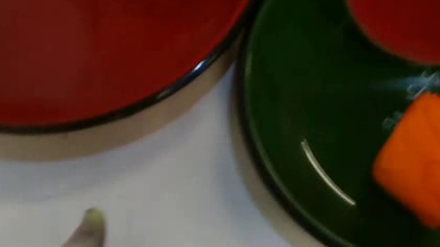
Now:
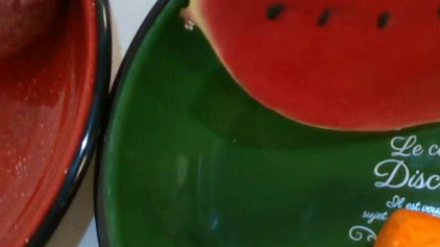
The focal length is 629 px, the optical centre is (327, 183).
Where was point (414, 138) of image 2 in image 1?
[438, 73]
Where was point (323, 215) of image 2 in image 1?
[370, 107]
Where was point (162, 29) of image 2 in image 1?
out of view
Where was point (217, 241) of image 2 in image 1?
[299, 106]
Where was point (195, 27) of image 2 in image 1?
out of view
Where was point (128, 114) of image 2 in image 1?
[270, 9]
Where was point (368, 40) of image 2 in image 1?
out of view
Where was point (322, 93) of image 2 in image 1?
[392, 20]
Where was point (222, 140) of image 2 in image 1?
[316, 47]
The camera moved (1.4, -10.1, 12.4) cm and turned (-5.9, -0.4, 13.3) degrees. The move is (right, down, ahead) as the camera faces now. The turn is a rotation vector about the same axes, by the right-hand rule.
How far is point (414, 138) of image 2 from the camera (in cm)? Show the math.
In image 1: (438, 73)
Lens distortion: small
Corrected for the turn = (438, 73) rotated by (5.9, 0.4, -13.3) degrees = (409, -19)
Parallax in y = -19 - 138 = -157 px
Pixels from centre = -19 - 183 = -202 px
Depth = (focal length * move down - pixels from centre * move ahead) / parallax = (629 * (-10.1) - (-202) * 12.4) / (-157) = (-6352.9 - (-2504.8)) / (-157) = -3848.1 / (-157) = 24.5 cm
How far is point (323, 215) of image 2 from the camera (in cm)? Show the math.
In image 1: (370, 107)
Lens distortion: small
Corrected for the turn = (370, 107) rotated by (5.9, 0.4, -13.3) degrees = (349, 32)
Parallax in y = 32 - 215 = -183 px
Pixels from centre = 32 - 183 = -151 px
Depth = (focal length * move down - pixels from centre * move ahead) / parallax = (629 * (-10.1) - (-151) * 12.4) / (-183) = (-6352.9 - (-1872.4)) / (-183) = -4480.5 / (-183) = 24.5 cm
